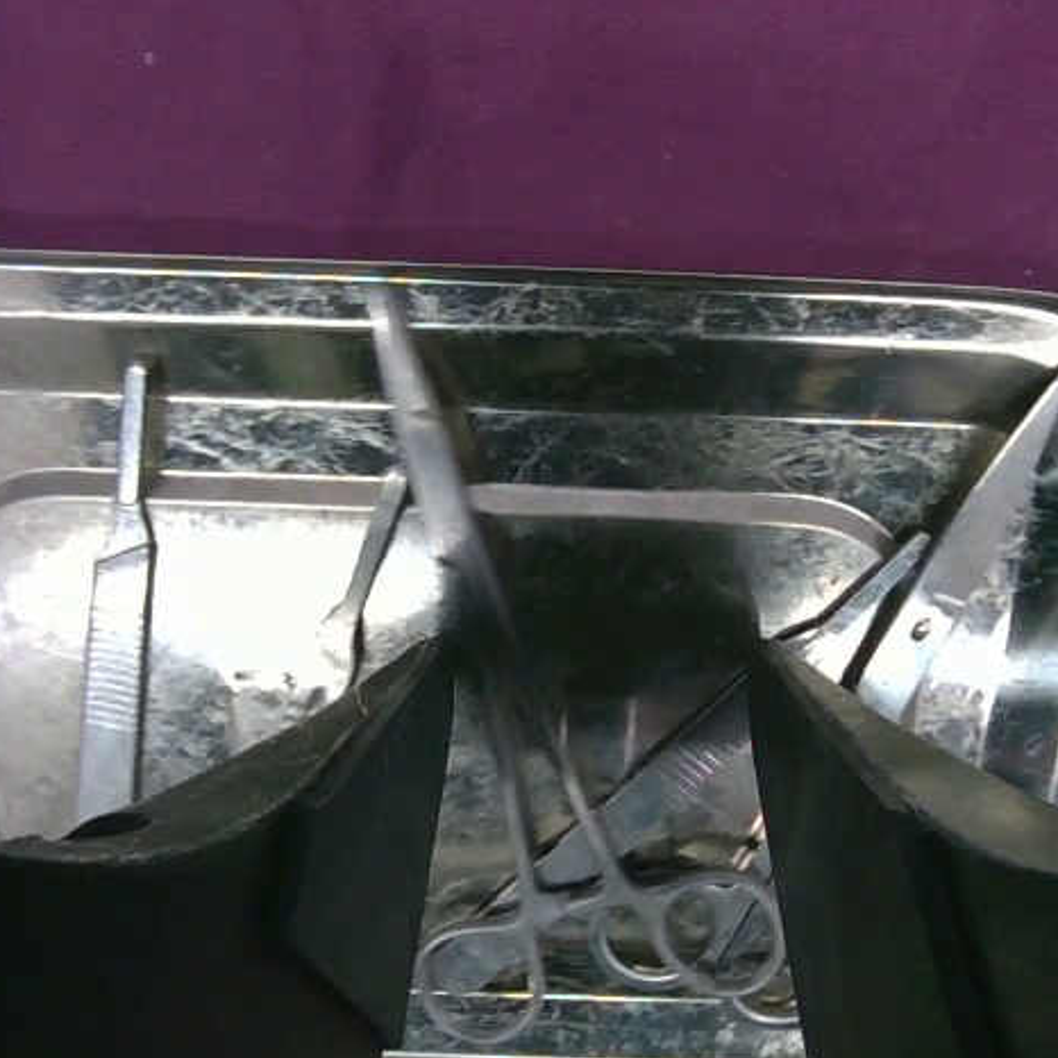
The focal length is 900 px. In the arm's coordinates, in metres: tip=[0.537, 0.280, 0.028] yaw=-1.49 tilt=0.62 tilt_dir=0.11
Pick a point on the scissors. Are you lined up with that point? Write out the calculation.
Scissors: at (521, 698)
Spot straight below the gripper: (599, 648)
Gap right in the image ≈ -0.014 m
Gap up in the image ≈ -0.010 m
Image right, in the arm's axes = (cos(yaw), sin(yaw)) = (cos(-1.49), sin(-1.49)) = (0.081, -0.997)
Image up, in the arm's axes = (-sin(yaw), cos(yaw)) = (0.997, 0.081)
Move = gap right * image right + gap up * image up = -0.014 * (0.081, -0.997) + (-0.010) * (0.997, 0.081) = (-0.011, 0.013) m
New position = tip + move = (0.537, 0.280) + (-0.011, 0.013) = (0.526, 0.293) m
Length of the move = sqrt((-0.011)^2 + 0.013^2) = 0.017 m
Lined up (within 0.02 m)? 0.017 < 0.02, so yes
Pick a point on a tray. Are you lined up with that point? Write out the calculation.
Tray: at (711, 448)
Spot straight below the gripper: (599, 648)
Gap right in the image ≈ 0.018 m
Gap up in the image ≈ 0.035 m
Image right, in the arm's axes = (cos(yaw), sin(yaw)) = (cos(-1.49), sin(-1.49)) = (0.081, -0.997)
Image up, in the arm's axes = (-sin(yaw), cos(yaw)) = (0.997, 0.081)
Move = gap right * image right + gap up * image up = 0.018 * (0.081, -0.997) + 0.035 * (0.997, 0.081) = (0.036, -0.015) m
New position = tip + move = (0.537, 0.280) + (0.036, -0.015) = (0.573, 0.265) m
Length of the move = sqrt(0.036^2 + (-0.015)^2) = 0.039 m
Lined up (within 0.02 m)? 0.039 >= 0.02, so no
